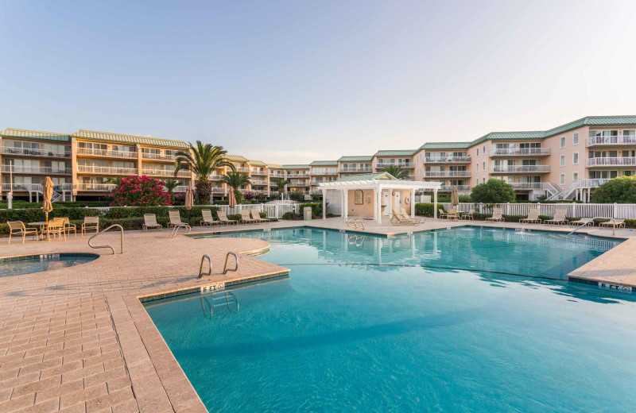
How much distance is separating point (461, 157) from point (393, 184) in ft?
99.4

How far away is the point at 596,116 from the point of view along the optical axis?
30812 millimetres

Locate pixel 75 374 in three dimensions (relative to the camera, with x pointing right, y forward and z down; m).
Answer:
(-2.35, 2.87, 1.63)

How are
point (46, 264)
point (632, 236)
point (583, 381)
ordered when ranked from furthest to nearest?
point (632, 236), point (46, 264), point (583, 381)

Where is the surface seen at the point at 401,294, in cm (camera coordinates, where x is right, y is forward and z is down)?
(186, 654, 194)

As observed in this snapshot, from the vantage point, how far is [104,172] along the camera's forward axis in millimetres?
36375

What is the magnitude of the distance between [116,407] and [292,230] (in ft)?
52.0

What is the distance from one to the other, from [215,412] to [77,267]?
6683mm

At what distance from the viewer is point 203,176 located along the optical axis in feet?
84.8

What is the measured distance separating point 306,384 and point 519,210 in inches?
928

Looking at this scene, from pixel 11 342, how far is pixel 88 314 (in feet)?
3.02

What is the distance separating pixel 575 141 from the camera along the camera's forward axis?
3206 cm

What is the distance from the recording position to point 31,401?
245 centimetres

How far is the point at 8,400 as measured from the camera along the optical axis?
2.47 meters

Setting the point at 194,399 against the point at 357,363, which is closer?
the point at 194,399

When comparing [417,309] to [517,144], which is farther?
[517,144]

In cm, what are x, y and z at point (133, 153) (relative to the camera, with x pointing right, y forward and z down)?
(-2422, 3875, -693)

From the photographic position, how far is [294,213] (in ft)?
78.8

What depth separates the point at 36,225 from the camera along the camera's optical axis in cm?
1423

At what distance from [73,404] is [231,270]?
4.76 meters

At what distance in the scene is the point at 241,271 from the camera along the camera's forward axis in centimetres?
727

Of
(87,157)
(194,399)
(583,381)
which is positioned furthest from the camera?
(87,157)

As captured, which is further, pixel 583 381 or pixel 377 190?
pixel 377 190
